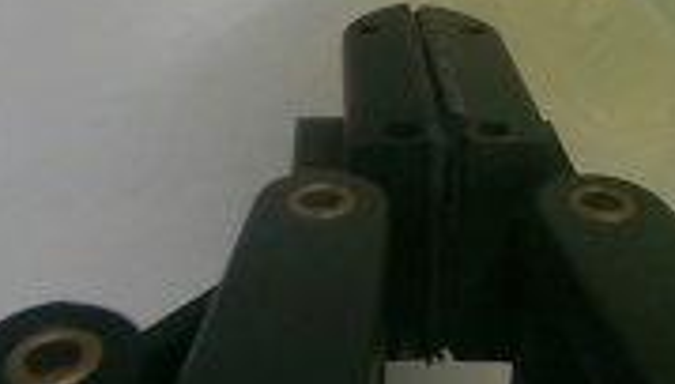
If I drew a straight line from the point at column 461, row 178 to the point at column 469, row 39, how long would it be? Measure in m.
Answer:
Approx. 0.029 m.
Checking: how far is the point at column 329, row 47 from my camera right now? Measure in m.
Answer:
Approx. 0.119 m.
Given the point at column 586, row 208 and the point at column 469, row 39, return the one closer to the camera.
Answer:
The point at column 586, row 208.
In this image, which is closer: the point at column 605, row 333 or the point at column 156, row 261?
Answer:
The point at column 605, row 333.
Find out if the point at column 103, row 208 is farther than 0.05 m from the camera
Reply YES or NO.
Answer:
YES.
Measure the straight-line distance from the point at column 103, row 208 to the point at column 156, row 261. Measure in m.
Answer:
Approx. 0.010 m.
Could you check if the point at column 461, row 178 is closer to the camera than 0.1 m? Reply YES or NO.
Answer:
YES.
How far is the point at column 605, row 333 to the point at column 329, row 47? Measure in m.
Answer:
Approx. 0.068 m.
